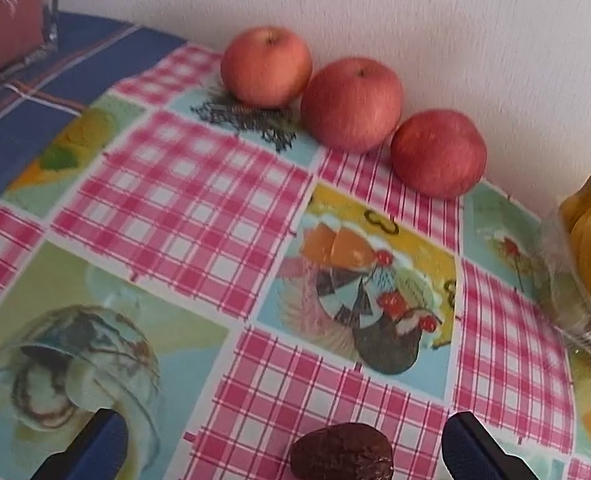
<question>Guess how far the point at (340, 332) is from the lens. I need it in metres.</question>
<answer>0.189</answer>
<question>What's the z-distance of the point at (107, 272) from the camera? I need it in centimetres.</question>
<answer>17.1</answer>
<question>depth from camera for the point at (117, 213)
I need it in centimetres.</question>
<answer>19.1</answer>
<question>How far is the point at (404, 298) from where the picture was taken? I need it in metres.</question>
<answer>0.215</answer>
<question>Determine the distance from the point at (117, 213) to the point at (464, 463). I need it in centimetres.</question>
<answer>19.2</answer>
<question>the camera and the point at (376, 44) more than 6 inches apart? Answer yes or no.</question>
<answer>Yes.</answer>
